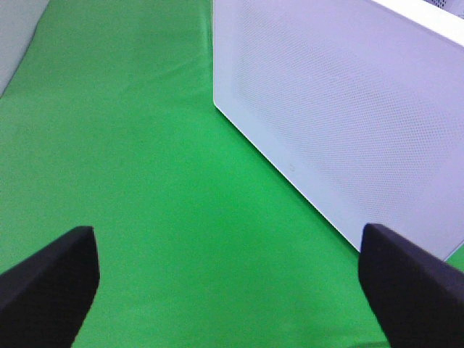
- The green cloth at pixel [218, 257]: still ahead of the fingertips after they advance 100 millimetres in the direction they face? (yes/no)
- yes
